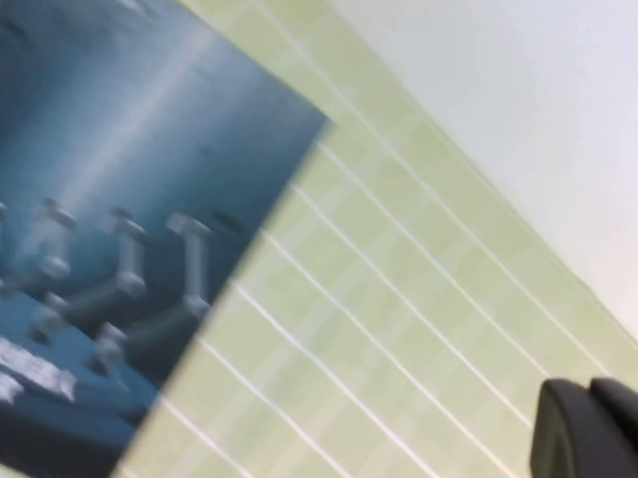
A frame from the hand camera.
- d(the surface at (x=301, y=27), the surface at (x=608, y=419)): 16.9 in
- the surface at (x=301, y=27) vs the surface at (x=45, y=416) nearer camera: the surface at (x=45, y=416)
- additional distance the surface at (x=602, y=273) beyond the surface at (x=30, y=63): 5.2 in
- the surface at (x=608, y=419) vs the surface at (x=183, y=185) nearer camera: the surface at (x=608, y=419)
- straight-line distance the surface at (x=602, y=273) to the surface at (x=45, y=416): 16.3 in
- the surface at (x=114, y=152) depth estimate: 15.5 in
